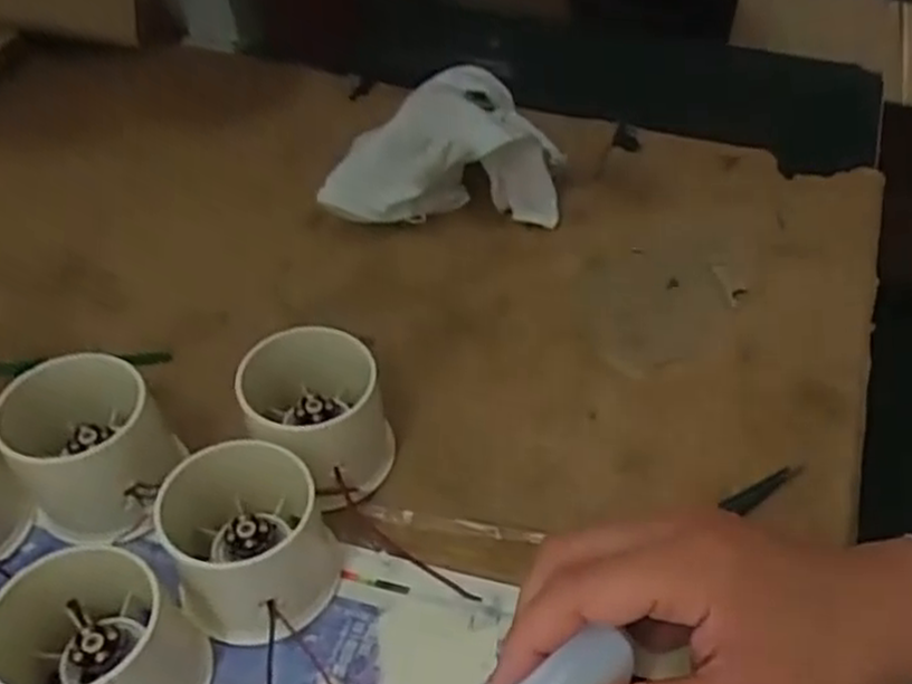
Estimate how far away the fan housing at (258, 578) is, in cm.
31.2
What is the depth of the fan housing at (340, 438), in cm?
34.8
